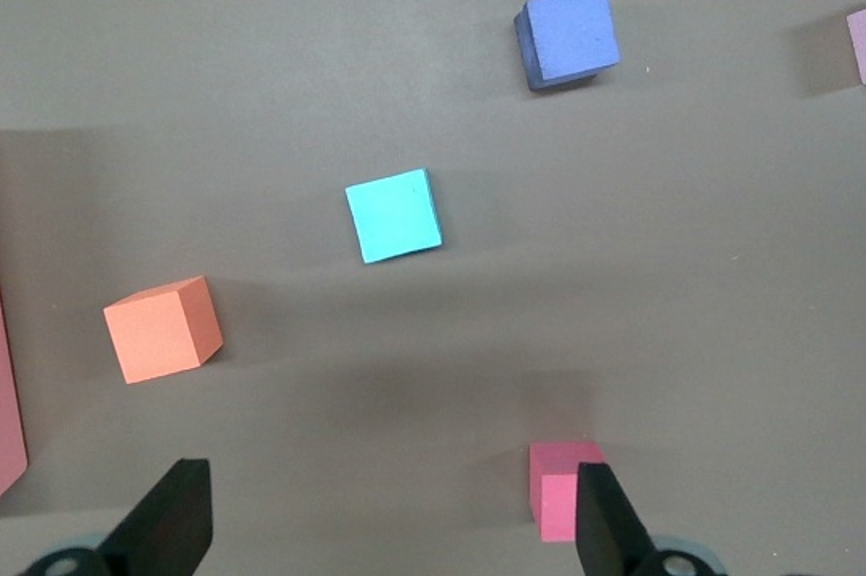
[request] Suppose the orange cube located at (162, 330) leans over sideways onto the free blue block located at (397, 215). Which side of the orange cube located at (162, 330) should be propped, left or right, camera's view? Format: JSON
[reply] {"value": "right"}
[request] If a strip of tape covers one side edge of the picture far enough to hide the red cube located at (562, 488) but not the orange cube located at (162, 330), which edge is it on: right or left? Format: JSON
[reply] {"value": "right"}
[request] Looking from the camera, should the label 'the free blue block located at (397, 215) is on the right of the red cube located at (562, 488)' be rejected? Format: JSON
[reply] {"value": "yes"}
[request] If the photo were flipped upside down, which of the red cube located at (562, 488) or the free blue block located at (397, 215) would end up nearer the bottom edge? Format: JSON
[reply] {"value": "the free blue block"}
